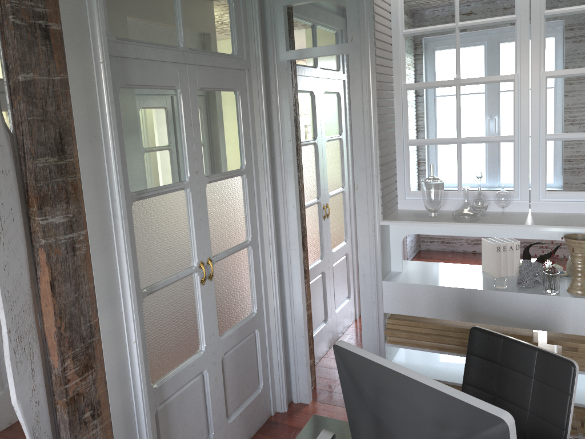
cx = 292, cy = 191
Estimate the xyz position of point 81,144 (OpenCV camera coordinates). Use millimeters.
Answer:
(-741, -163, 1777)

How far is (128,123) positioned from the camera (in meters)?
2.06

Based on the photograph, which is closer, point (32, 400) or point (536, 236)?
point (32, 400)

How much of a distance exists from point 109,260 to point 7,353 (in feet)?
1.47

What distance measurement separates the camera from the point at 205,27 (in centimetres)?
252

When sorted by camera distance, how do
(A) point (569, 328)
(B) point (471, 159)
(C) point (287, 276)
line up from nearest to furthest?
(A) point (569, 328), (B) point (471, 159), (C) point (287, 276)

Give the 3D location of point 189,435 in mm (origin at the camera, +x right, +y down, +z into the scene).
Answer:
(-492, 1165, 2416)

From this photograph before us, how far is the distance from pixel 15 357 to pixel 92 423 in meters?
0.41

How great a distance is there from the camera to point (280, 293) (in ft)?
10.2

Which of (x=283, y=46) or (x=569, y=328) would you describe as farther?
(x=283, y=46)

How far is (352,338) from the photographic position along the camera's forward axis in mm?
4113

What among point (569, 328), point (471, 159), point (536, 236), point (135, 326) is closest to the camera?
point (135, 326)

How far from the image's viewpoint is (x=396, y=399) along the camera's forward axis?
116cm

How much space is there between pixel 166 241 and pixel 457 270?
67.3 inches

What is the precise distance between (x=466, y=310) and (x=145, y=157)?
181 cm

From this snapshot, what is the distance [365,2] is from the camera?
265 cm

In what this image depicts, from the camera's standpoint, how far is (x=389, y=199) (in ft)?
9.61

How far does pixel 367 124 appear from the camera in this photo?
274 cm

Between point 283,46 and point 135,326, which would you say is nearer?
point 135,326

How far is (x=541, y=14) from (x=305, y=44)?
1.25 metres

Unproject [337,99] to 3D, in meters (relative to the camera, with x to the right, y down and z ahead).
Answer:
(0.36, -0.75, 4.12)

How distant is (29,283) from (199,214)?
0.92 m

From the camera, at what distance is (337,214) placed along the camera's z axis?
13.6 feet
